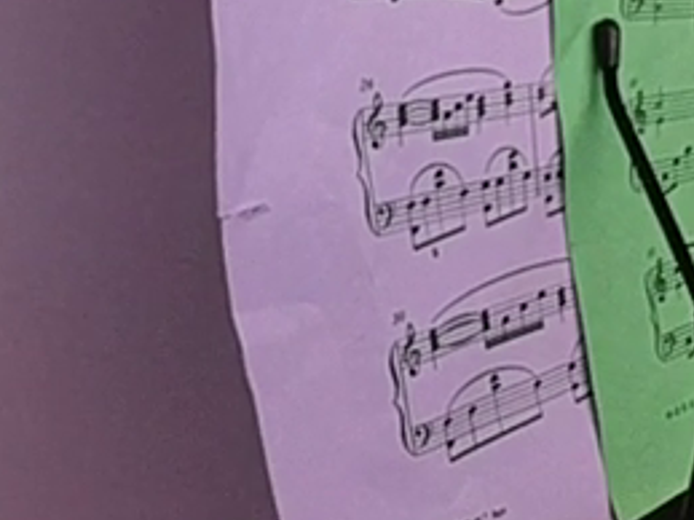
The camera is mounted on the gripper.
From this vantage point, how far off is the spot at (186, 218)?
1. 298.0 cm 2. 69.9 cm 3. 615.6 cm 4. 144.3 cm
2
Length of the straight line joining the spot at (180, 465) and the spot at (36, 124)?
1. 22.3 cm 2. 31.3 cm
2
How far back from the lens is the spot at (226, 406)?
1. 213.9 cm 2. 108.4 cm 3. 152.3 cm 4. 77.2 cm
4
Does the spot at (596, 390) or the spot at (180, 465) sit farther from the camera?
1. the spot at (180, 465) 2. the spot at (596, 390)
1
Please report the distance between the lens and the spot at (151, 151).
1. 15.3 cm 2. 31.9 cm 3. 7.3 cm 4. 66.6 cm
4
More than 6 cm between the camera and the spot at (231, 33)?
1. No 2. Yes
2
Is the spot at (36, 124) less than 30 cm out from the lens?
1. No 2. Yes
1
